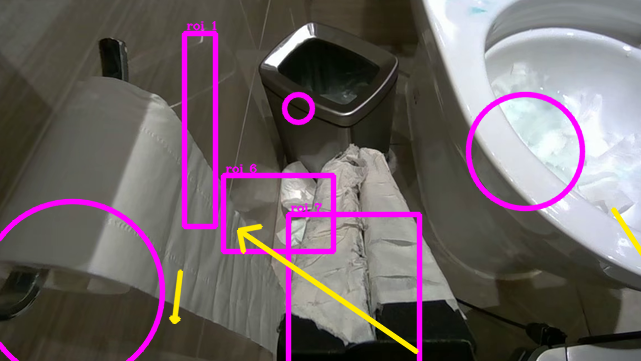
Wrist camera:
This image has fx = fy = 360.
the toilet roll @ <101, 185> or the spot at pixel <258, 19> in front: toilet roll @ <101, 185>
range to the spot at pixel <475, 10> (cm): 48.5
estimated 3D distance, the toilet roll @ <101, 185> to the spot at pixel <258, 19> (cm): 63.5
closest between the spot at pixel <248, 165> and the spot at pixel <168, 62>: spot at pixel <168, 62>
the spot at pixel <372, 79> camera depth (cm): 67.7
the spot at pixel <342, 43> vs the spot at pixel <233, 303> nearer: spot at pixel <233, 303>
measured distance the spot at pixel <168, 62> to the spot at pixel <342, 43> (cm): 38.4
